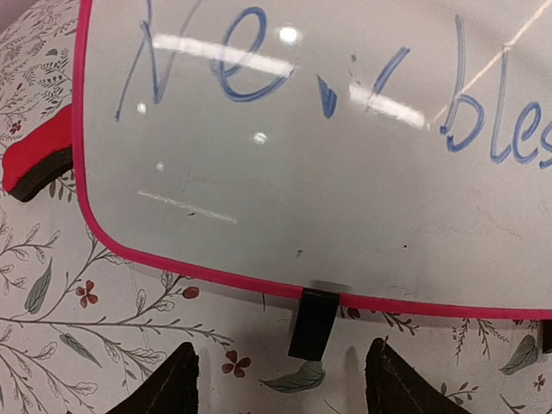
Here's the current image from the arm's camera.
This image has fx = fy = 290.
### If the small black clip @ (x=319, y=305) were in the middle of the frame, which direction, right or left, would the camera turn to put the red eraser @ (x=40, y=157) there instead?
left

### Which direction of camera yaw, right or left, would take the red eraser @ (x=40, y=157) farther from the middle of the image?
right

